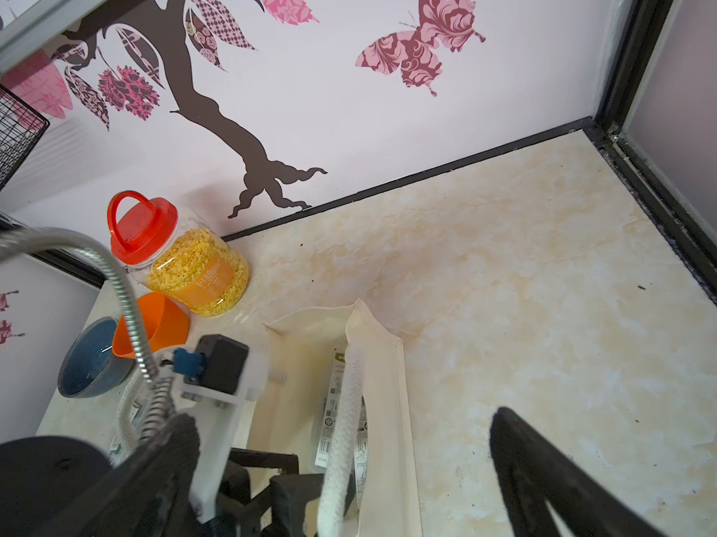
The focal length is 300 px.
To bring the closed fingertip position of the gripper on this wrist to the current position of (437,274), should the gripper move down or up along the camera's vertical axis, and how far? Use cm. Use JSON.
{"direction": "up", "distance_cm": 4.0}

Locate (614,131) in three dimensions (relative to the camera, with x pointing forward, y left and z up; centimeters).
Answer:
(51.4, -42.3, 21.3)

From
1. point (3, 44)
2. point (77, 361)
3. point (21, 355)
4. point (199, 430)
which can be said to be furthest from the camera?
point (21, 355)

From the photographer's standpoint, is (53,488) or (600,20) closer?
(53,488)

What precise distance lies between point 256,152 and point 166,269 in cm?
25.6

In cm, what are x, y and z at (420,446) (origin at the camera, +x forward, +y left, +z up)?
(37.2, -7.3, -19.9)

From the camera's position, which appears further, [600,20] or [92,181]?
[92,181]

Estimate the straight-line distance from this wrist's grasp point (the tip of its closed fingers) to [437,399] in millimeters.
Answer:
328

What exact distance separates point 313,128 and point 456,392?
1.487 feet

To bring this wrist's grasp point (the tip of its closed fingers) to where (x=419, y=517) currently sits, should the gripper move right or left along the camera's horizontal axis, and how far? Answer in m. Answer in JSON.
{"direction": "right", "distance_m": 0.070}

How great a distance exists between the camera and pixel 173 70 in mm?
450

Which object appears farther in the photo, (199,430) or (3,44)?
(3,44)

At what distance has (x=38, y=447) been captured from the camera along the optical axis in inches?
4.60

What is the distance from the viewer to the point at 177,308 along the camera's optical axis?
1.888 ft

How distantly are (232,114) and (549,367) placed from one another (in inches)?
23.04

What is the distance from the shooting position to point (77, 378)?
1.858ft

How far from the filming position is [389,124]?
1.736ft

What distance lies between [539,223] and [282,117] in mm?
445

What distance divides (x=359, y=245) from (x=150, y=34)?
43.5 centimetres

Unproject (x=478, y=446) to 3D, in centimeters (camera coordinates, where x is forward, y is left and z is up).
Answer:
(35.3, -13.4, -18.7)

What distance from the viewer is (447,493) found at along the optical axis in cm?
34.2

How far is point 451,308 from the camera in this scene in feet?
1.45

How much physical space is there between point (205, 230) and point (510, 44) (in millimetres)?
552

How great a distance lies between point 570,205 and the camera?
0.46m

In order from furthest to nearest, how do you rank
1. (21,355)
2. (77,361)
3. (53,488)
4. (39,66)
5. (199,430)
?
(21,355) > (77,361) > (39,66) > (199,430) > (53,488)

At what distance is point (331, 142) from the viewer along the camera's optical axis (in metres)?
0.55

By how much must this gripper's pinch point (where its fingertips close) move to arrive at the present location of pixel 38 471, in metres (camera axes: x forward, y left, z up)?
(0.015, 0.118, -0.025)
